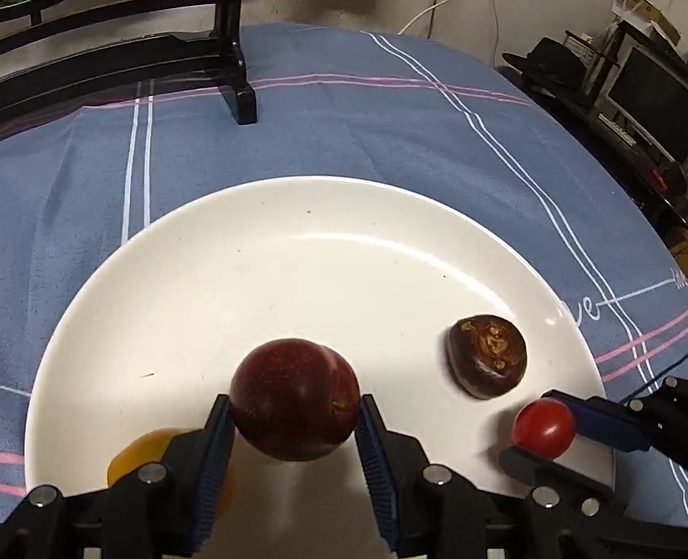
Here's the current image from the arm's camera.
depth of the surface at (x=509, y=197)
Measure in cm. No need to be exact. 28 cm.
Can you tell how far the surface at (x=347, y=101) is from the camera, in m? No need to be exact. 0.32 m.
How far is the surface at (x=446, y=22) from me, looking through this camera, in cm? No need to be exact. 93 cm.
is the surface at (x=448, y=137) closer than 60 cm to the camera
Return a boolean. True
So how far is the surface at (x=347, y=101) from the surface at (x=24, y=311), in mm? 304 mm.
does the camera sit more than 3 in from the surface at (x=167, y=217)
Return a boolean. True
